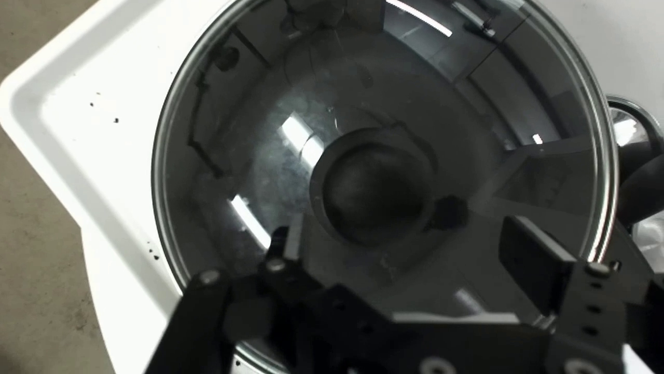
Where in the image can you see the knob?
(373, 191)

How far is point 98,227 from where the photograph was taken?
0.322 meters

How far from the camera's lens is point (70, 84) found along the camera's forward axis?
0.326 m

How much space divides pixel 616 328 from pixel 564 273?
0.040 m

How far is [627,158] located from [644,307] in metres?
0.232

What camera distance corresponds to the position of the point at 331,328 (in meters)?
0.086

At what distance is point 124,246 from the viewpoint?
32.8cm

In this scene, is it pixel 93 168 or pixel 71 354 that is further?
pixel 71 354

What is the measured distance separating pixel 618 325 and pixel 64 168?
1.236 ft

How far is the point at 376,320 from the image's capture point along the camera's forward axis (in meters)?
0.088

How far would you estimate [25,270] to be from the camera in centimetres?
117.0

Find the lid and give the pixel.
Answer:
[233,156]

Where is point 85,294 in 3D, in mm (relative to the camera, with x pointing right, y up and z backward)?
(-759, -324, -1165)

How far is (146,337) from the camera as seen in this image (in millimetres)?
347

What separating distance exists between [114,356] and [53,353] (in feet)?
3.724

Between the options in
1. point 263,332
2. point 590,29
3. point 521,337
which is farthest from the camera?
point 590,29

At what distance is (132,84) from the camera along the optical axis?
32.2cm

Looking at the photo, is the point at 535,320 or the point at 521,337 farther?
the point at 535,320

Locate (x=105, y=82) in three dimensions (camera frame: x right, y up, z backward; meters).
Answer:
(-0.193, 0.090, -0.323)
